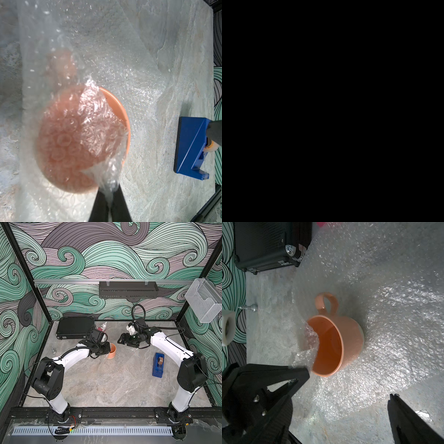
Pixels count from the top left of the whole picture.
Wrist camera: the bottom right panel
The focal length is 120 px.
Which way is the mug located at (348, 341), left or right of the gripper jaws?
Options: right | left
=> right
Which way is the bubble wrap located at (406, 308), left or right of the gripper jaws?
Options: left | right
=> right
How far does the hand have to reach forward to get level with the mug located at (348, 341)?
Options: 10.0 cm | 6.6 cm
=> 10.0 cm
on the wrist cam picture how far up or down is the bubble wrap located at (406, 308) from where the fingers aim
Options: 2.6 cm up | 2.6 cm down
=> 2.6 cm up
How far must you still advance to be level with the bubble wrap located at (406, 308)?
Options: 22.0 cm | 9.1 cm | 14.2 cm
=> 14.2 cm
